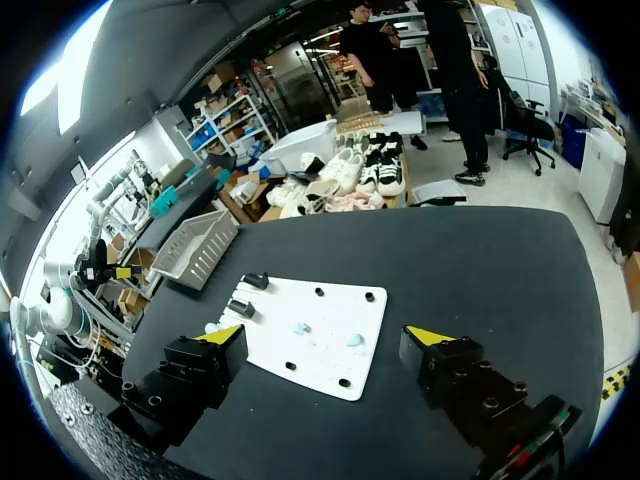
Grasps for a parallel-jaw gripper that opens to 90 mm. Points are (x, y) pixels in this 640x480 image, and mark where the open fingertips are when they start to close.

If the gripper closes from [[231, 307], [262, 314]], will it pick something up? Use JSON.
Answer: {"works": true}

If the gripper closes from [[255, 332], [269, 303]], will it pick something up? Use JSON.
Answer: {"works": false, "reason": "slips"}

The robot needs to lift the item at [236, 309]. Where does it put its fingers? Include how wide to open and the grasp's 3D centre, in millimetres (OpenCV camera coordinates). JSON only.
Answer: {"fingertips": [[238, 325], [251, 297]], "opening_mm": 58, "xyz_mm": [-143, 109, 350]}

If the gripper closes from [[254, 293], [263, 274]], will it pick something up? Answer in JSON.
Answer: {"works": true}

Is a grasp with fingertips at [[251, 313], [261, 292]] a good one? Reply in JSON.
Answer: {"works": false, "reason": "misses"}

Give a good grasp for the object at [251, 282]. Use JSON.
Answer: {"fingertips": [[255, 269], [263, 300]]}

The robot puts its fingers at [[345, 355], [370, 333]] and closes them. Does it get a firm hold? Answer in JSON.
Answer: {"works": true}

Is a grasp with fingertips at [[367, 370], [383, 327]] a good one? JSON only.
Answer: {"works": false, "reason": "misses"}

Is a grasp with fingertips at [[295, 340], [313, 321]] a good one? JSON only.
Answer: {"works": true}

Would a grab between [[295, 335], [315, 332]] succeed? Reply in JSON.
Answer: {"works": true}

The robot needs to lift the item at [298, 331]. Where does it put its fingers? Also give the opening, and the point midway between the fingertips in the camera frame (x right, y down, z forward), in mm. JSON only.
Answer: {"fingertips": [[294, 334], [316, 331]], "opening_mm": 35, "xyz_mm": [-27, 114, 279]}

